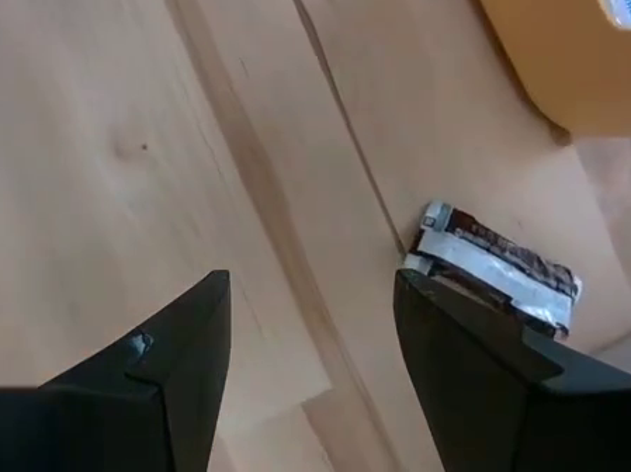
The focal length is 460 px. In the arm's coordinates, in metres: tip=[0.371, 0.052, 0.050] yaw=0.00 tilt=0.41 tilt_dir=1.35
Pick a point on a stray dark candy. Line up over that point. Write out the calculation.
Stray dark candy: pixel (493, 274)
Going straight down, the gripper lands at: (295, 273)
Error right in the picture ≈ 0.071 m
Error up in the picture ≈ 0.000 m
Picture right, in the arm's axes = (cos(yaw), sin(yaw)) = (cos(0.00), sin(0.00)) = (1.000, 0.000)
Picture up, in the arm's axes = (-sin(yaw), cos(yaw)) = (0.000, 1.000)
Move = error right · picture right + error up · picture up = 0.071 · (1.000, 0.000) + 0.000 · (0.000, 1.000) = (0.071, 0.000) m
New position = tip + move = (0.371, 0.052) + (0.071, 0.000) = (0.442, 0.052) m
Length of the move = √(0.071² + 0.000²) = 0.071 m
Lined up before moving (within 0.02 m)? 0.071 ≥ 0.02, so no
